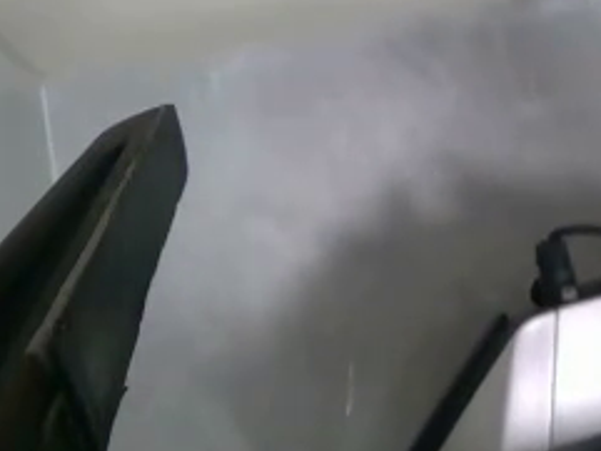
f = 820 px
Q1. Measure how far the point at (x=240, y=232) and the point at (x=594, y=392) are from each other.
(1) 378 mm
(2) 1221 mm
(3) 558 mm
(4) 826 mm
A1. 1

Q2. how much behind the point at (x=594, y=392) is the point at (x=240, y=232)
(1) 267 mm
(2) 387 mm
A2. 1

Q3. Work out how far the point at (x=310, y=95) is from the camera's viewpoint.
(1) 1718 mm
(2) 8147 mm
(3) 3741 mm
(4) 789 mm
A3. 4

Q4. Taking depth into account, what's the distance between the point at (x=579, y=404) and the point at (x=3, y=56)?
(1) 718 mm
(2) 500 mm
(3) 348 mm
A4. 2

